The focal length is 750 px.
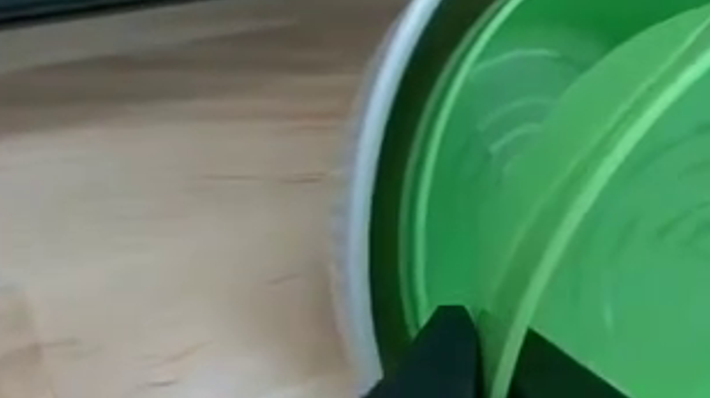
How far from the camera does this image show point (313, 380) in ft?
0.629

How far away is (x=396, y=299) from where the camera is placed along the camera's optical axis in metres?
0.128

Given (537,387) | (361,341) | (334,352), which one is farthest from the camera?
(334,352)

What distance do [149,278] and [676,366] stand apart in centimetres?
11.6

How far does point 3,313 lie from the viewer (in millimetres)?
167

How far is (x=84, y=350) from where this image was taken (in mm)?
172

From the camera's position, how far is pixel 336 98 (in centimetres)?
19.2

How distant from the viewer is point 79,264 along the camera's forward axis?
0.564 ft

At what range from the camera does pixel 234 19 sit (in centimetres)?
18.2

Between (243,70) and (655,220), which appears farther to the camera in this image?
(243,70)

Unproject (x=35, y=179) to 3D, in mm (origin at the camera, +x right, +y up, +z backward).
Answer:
(-69, 4, -168)

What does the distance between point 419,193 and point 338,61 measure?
0.075 meters

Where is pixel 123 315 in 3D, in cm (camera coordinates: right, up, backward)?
(-5.3, -2.7, -17.5)

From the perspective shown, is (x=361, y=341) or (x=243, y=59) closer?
(x=361, y=341)

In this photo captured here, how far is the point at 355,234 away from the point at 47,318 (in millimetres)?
88

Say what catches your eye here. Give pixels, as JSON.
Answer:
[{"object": "white round plastic bowl", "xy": [401, 114]}]

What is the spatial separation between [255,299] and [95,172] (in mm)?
48

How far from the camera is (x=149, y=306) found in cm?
17.7
